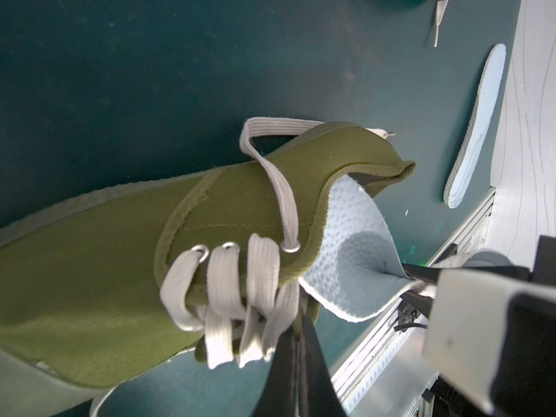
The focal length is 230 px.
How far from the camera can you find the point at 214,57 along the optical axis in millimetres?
136

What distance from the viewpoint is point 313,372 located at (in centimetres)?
6.9

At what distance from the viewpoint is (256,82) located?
0.501ft

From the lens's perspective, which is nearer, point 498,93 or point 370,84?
point 370,84

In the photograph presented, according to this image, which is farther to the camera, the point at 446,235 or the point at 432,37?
the point at 446,235

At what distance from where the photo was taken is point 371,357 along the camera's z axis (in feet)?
1.254

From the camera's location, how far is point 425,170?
307 millimetres

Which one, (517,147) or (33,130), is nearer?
(33,130)

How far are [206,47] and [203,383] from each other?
233 mm

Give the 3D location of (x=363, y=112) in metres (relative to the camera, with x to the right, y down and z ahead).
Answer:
(0.081, -0.085, 0.212)

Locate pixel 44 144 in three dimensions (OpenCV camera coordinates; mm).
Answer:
(-104, -27, 113)

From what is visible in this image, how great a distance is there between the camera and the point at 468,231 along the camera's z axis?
48.8 cm

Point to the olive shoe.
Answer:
(92, 259)

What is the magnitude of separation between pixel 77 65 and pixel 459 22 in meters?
0.366

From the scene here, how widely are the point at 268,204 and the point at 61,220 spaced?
8.9 centimetres

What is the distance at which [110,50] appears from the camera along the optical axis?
114 millimetres

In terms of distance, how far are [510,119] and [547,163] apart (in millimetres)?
108

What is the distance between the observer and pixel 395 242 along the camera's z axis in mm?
318
